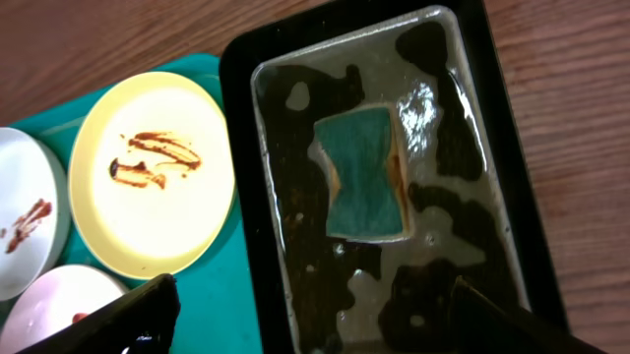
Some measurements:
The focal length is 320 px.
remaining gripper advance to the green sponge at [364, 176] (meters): 0.13
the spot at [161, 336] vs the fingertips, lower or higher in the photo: lower
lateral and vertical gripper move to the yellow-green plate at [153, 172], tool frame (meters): 0.15 left; 0.05 down
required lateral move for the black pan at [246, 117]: left
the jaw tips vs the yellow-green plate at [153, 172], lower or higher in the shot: lower
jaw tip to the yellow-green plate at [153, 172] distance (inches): 10
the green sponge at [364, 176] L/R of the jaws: right
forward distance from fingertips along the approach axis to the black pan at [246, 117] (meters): 0.19
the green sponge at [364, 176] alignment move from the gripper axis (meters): 0.04 right; 0.02 down
